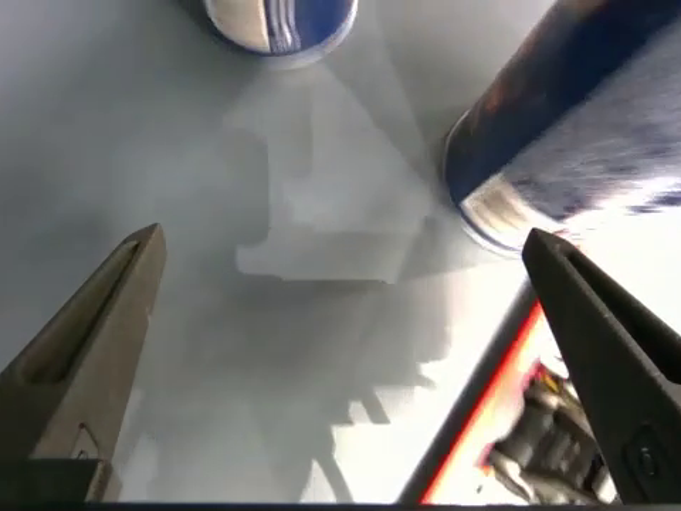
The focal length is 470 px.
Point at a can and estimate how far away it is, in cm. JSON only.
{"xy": [290, 30], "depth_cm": 17.7}
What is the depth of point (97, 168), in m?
0.20
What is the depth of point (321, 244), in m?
0.19
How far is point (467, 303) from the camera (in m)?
0.18
